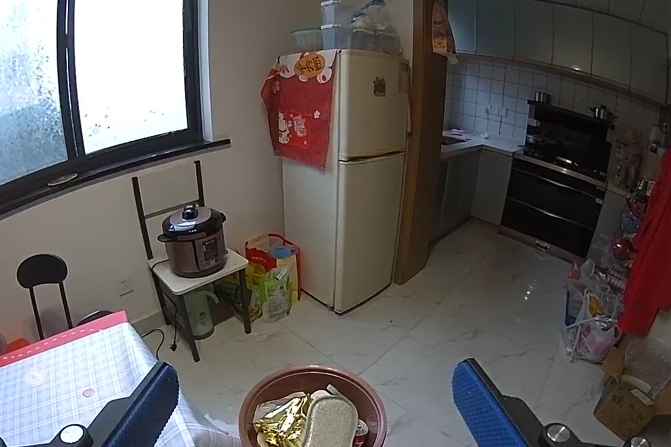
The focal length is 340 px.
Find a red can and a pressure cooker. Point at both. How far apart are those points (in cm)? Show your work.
Red can: pixel (360, 441), depth ≈ 57.1 cm
Pressure cooker: pixel (194, 241), depth ≈ 133.3 cm
Offset across the image ≈ 71.3 cm
Depth offset = 133.3 − 57.1 = 76.2 cm
Total distance = √(offset across the image² + depth offset²) = √(71.3² + 76.2²) = 104.4 cm
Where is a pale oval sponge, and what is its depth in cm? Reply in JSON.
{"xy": [326, 437], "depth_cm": 52.7}
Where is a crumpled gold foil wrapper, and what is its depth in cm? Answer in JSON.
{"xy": [282, 431], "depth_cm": 55.0}
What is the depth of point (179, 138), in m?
1.606
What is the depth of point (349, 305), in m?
1.907
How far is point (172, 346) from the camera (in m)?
1.649
